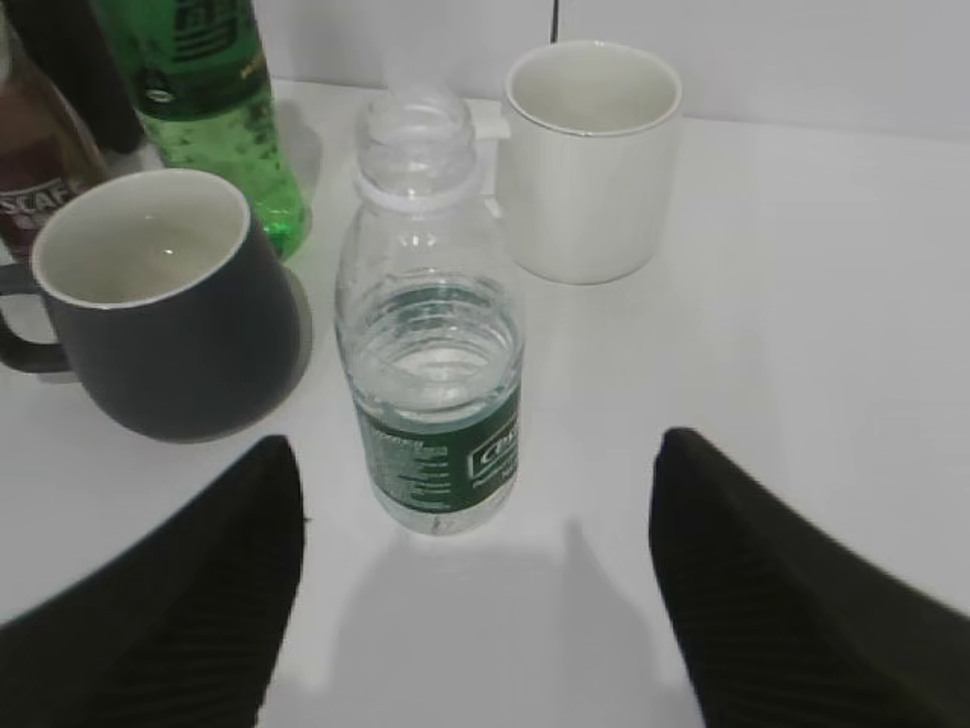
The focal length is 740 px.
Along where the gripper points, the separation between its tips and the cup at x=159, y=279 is twenty centimetres.
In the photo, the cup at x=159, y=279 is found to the left of the gripper.
